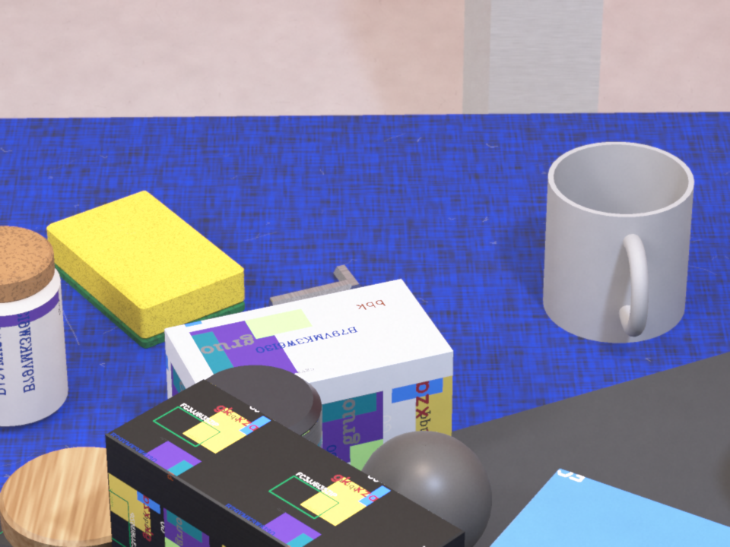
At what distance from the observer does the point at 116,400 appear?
157.9 centimetres

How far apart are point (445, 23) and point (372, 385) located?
2098 millimetres

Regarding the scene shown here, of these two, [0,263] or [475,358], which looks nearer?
[0,263]

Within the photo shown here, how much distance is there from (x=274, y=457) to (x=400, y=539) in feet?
0.248

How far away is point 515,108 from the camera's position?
9.033 ft

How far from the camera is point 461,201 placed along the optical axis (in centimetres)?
175.5

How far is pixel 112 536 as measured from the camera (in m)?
1.241

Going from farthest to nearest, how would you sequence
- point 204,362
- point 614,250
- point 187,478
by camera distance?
1. point 614,250
2. point 204,362
3. point 187,478

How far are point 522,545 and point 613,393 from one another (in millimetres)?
549

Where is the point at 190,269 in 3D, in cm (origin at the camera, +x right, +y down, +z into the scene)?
(-10.0, -0.2, 163.6)

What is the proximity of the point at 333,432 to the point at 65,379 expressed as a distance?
169 millimetres

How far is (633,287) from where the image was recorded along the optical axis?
156.7 cm

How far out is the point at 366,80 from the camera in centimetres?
342.2

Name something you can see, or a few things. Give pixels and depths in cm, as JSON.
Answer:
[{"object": "mug", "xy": [616, 253], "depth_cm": 159.3}]

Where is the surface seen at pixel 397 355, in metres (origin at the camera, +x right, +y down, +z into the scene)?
(0.017, 0.043, 1.482)

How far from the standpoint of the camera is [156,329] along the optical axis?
1617 millimetres

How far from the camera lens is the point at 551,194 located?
1.607 meters
